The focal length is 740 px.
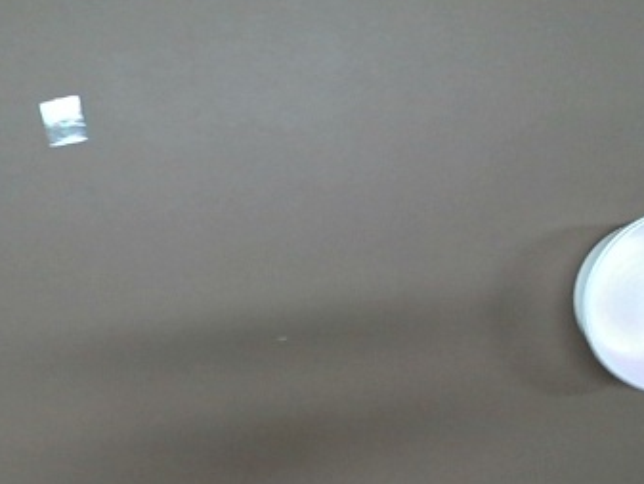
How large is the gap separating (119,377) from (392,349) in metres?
0.20

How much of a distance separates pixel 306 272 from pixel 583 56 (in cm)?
23.2

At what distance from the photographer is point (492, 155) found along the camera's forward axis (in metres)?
0.52

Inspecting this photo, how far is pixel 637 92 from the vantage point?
525 millimetres

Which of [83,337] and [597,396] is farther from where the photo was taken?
[597,396]

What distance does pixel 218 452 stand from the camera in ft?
1.71

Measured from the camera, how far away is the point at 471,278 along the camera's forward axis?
0.53m

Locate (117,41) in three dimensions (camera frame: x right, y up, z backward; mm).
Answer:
(-135, 131, -496)

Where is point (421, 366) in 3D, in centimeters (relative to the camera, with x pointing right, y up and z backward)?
(7.0, -8.9, -52.7)

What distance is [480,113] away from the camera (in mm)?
518

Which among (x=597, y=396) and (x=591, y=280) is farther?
(x=597, y=396)

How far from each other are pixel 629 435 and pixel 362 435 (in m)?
0.20

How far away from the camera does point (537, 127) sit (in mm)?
522

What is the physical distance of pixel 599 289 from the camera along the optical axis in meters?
0.52

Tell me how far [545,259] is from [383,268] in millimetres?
113

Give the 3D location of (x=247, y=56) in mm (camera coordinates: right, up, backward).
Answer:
(-50, 121, -503)

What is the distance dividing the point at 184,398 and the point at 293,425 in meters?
0.08

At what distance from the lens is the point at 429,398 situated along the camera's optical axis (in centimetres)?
52.9

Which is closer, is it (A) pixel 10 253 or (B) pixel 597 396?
(A) pixel 10 253

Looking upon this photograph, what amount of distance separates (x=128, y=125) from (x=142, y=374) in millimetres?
171

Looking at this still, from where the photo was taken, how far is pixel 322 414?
0.52 m
